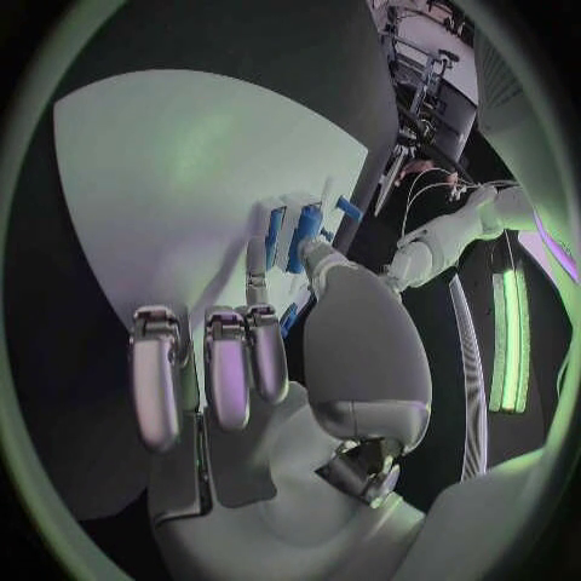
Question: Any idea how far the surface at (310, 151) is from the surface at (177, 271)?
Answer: 13.9 centimeters.

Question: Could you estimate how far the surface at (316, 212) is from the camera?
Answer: 15.0 centimeters.

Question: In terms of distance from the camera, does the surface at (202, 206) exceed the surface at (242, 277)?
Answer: No.

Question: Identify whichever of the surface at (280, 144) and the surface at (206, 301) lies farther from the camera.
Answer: The surface at (206, 301).

